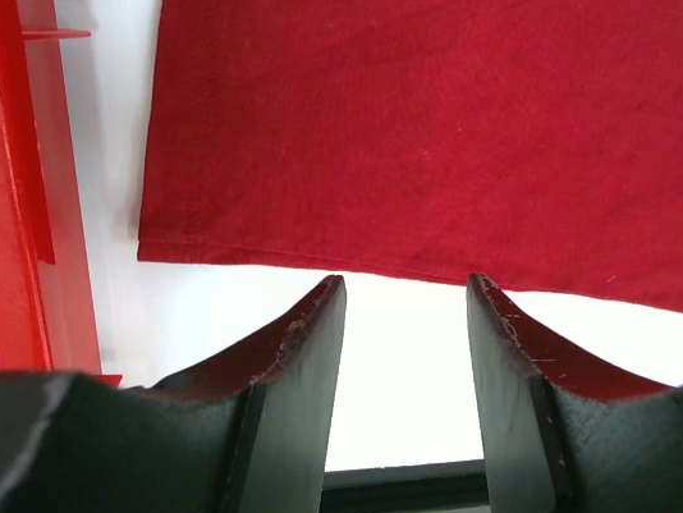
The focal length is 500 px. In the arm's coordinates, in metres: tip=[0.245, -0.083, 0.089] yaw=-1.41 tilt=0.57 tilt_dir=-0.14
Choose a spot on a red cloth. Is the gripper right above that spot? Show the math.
Red cloth: pixel (542, 101)
Where the gripper would land: (379, 201)
Offset right in the picture ≈ 0.071 m
Offset up in the picture ≈ 0.039 m
Picture right, in the arm's axes = (cos(yaw), sin(yaw)) = (cos(-1.41), sin(-1.41)) = (0.160, -0.987)
Picture up, in the arm's axes = (-sin(yaw), cos(yaw)) = (0.987, 0.160)
Move = offset right * picture right + offset up * picture up = 0.071 * (0.160, -0.987) + 0.039 * (0.987, 0.160) = (0.050, -0.064) m
Goal = tip + move = (0.245, -0.083) + (0.050, -0.064) = (0.295, -0.147) m
Length of the move = sqrt(0.050^2 + (-0.064)^2) = 0.081 m
Lined up (within 0.02 m)? 0.081 >= 0.02, so no
